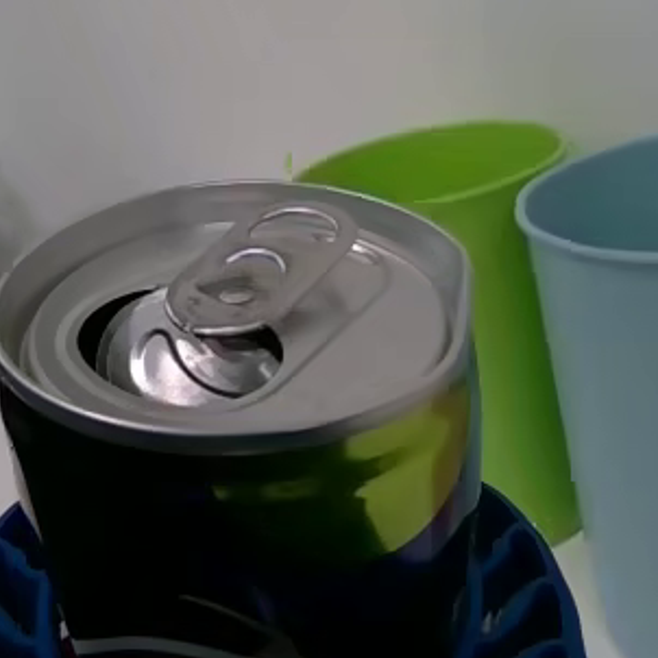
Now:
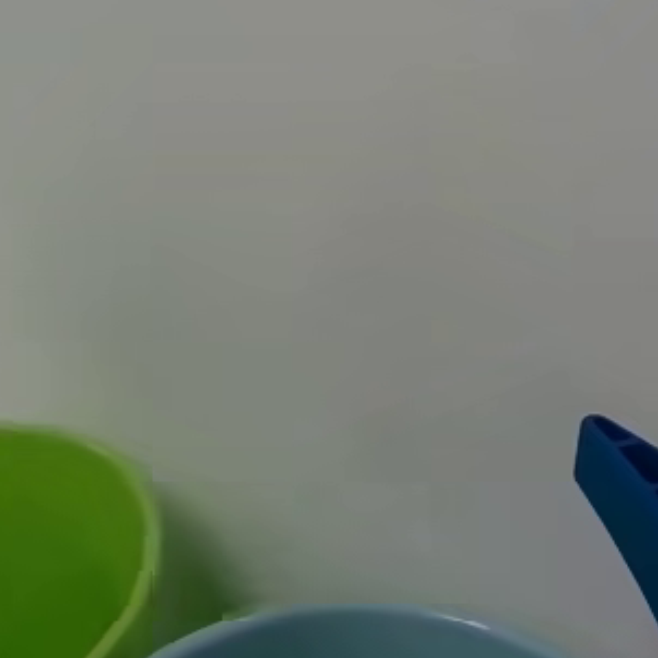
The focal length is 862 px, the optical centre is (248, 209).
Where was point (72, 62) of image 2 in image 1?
out of view
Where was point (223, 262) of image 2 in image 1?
out of view
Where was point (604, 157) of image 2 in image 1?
out of view
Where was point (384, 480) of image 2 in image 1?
out of view
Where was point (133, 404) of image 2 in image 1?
[533, 91]
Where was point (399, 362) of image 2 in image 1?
out of view
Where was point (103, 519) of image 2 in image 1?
[522, 159]
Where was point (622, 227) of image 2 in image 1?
out of view
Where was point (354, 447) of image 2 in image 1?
out of view
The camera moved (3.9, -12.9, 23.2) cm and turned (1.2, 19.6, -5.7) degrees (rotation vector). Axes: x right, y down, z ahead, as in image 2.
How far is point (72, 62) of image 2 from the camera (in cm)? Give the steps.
Match in image 1: out of view, so can't triangulate
Estimated depth ≈ 30.3 cm
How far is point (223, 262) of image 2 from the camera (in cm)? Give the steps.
Match in image 1: out of view, so can't triangulate
Estimated depth ≈ 28.4 cm
